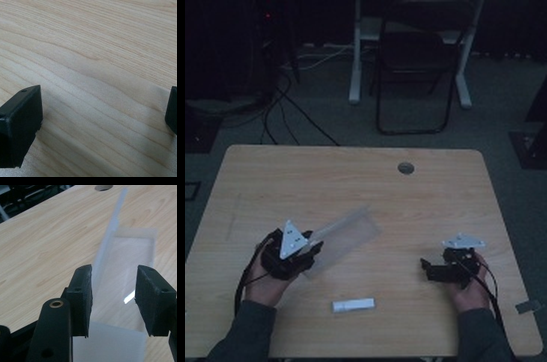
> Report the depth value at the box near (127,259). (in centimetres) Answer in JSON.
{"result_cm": 24}
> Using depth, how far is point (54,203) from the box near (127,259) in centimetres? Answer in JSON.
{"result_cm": 27}
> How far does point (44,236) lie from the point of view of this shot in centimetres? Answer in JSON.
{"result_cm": 33}
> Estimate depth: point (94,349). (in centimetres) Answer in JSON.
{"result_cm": 18}
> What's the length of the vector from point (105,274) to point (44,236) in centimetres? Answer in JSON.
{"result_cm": 16}
